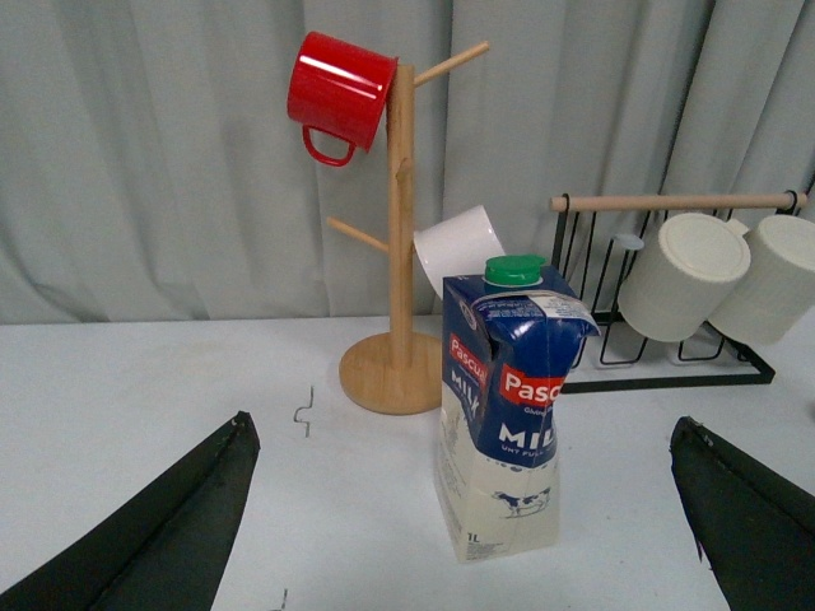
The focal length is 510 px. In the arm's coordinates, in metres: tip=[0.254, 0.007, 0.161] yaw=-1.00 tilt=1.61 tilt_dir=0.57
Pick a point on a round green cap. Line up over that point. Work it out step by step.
Round green cap: pixel (511, 270)
Spot straight below the gripper: below the picture
Gap right in the picture ≈ 0.048 m
Gap up in the picture ≈ 0.169 m
Picture right, in the arm's axes = (cos(yaw), sin(yaw)) = (cos(-1.00), sin(-1.00)) = (0.540, -0.841)
Picture up, in the arm's axes = (-sin(yaw), cos(yaw)) = (0.841, 0.540)
Move = gap right × picture right + gap up × picture up = 0.048 × (0.540, -0.841) + 0.169 × (0.841, 0.540) = (0.168, 0.051) m
Goal = tip + move = (0.254, 0.007) + (0.168, 0.051) = (0.422, 0.058) m
Distance to move = √(0.168² + 0.051²) = 0.176 m
Lined up to begin with (within 0.02 m)? 0.176 ≥ 0.02, so no
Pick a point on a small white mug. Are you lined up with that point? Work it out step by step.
Small white mug: pixel (456, 247)
Spot straight below the gripper: below the picture
Gap right in the picture ≈ 0.035 m
Gap up in the picture ≈ 0.317 m
Picture right, in the arm's axes = (cos(yaw), sin(yaw)) = (cos(-1.00), sin(-1.00)) = (0.540, -0.841)
Picture up, in the arm's axes = (-sin(yaw), cos(yaw)) = (0.841, 0.540)
Move = gap right × picture right + gap up × picture up = 0.035 × (0.540, -0.841) + 0.317 × (0.841, 0.540) = (0.285, 0.142) m
Goal = tip + move = (0.254, 0.007) + (0.285, 0.142) = (0.539, 0.149) m
Distance to move = √(0.285² + 0.142²) = 0.318 m
Lined up (within 0.02 m)? 0.318 ≥ 0.02, so no
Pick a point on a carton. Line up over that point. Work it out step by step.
Carton: pixel (511, 340)
Spot straight below the gripper: below the picture
Gap right in the picture ≈ 0.041 m
Gap up in the picture ≈ 0.123 m
Picture right, in the arm's axes = (cos(yaw), sin(yaw)) = (cos(-1.00), sin(-1.00)) = (0.540, -0.841)
Picture up, in the arm's axes = (-sin(yaw), cos(yaw)) = (0.841, 0.540)
Move = gap right × picture right + gap up × picture up = 0.041 × (0.540, -0.841) + 0.123 × (0.841, 0.540) = (0.126, 0.032) m
Goal = tip + move = (0.254, 0.007) + (0.126, 0.032) = (0.380, 0.039) m
Distance to move = √(0.126² + 0.032²) = 0.130 m
Lined up to begin with (within 0.02 m)? 0.130 ≥ 0.02, so no
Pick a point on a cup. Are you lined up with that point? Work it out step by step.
Cup: pixel (340, 79)
Spot straight below the gripper: below the picture
Gap right in the picture ≈ -0.056 m
Gap up in the picture ≈ 0.311 m
Picture right, in the arm's axes = (cos(yaw), sin(yaw)) = (cos(-1.00), sin(-1.00)) = (0.540, -0.841)
Picture up, in the arm's axes = (-sin(yaw), cos(yaw)) = (0.841, 0.540)
Move = gap right × picture right + gap up × picture up = -0.056 × (0.540, -0.841) + 0.311 × (0.841, 0.540) = (0.231, 0.215) m
Goal = tip + move = (0.254, 0.007) + (0.231, 0.215) = (0.485, 0.222) m
Distance to move = √(0.231² + 0.215²) = 0.316 m
Lined up (within 0.02 m)? 0.316 ≥ 0.02, so no
